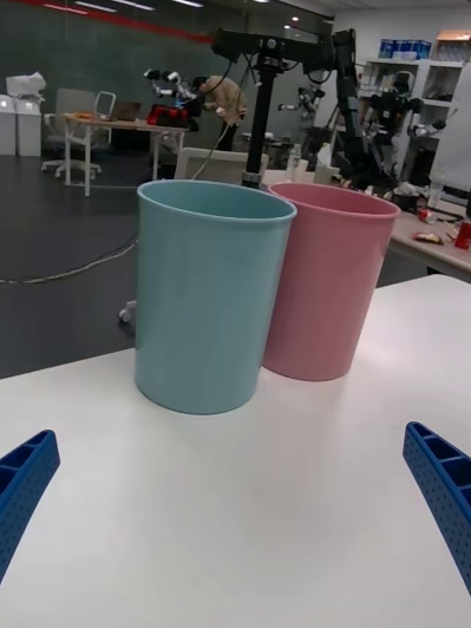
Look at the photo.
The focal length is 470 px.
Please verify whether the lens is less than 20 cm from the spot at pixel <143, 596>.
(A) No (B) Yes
A
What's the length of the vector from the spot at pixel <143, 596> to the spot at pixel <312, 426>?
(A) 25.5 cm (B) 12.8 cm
A
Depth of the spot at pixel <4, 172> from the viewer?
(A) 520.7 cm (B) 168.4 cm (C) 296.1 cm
A
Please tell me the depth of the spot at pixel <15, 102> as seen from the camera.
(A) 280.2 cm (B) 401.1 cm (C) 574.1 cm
C
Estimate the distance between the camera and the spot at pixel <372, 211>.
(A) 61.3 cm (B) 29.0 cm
A
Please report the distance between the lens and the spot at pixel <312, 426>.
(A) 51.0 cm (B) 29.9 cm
A
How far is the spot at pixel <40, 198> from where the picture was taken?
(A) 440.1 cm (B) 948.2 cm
A
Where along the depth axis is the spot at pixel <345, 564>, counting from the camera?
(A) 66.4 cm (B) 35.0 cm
B
